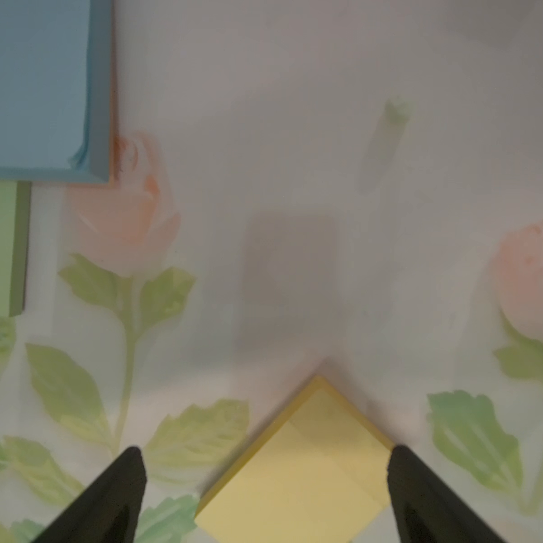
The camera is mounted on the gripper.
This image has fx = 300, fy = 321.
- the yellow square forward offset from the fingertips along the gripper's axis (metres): 0.017
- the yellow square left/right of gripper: right
